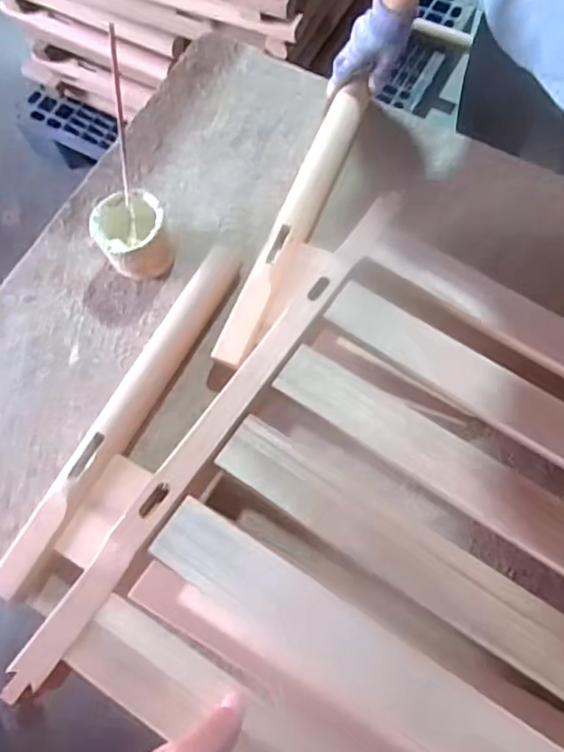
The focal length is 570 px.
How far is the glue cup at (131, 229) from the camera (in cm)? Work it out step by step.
Opposite edges: (136, 188), (136, 280)
Real size: about 11.6 cm
Size in pixels = 280 - 188 = 92 px
Distance = focal length * real size / size in pixels = 570 * 11.6 / 92 = 71.9 cm
